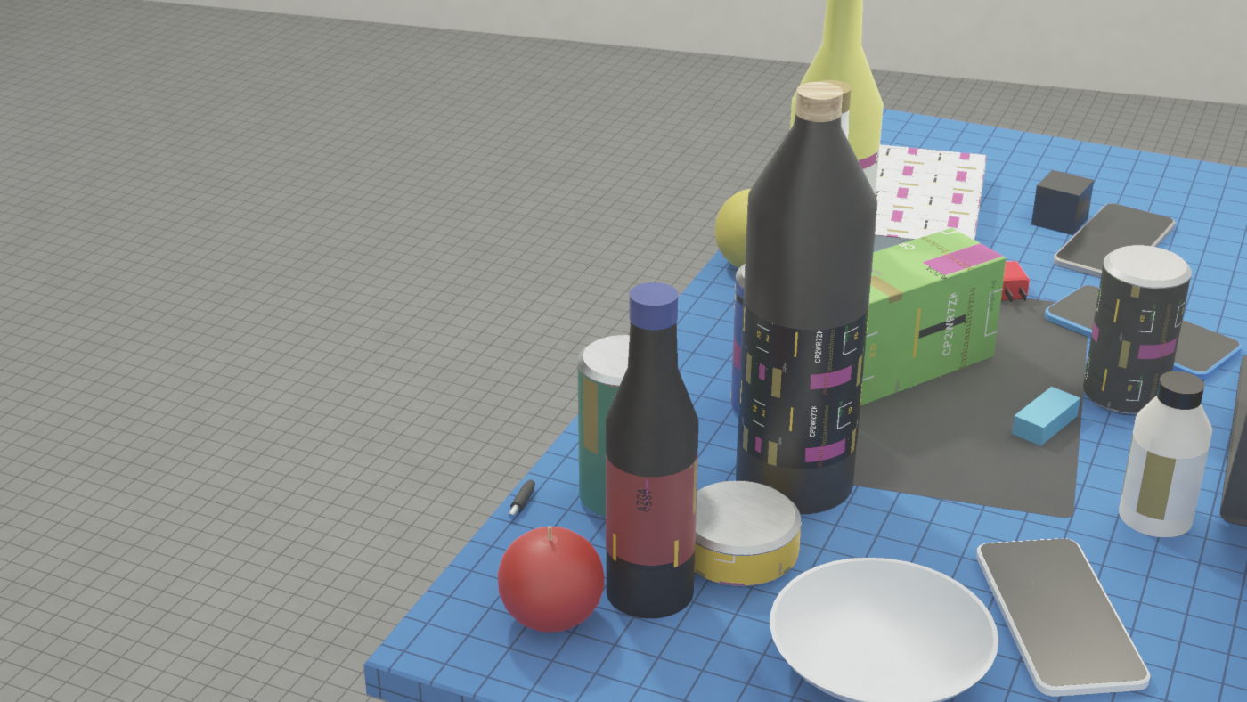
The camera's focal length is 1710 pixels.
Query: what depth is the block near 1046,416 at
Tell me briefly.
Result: Its depth is about 1.33 m.
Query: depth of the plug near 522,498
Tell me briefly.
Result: I'd estimate 1.24 m.
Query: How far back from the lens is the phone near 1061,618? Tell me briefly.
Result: The phone near 1061,618 sits about 1.13 m away.
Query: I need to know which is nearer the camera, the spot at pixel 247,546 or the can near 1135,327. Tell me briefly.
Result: The can near 1135,327, it seems.
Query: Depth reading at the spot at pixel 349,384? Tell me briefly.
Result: Roughly 2.59 m.
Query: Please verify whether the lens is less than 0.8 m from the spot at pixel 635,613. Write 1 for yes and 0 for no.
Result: 0
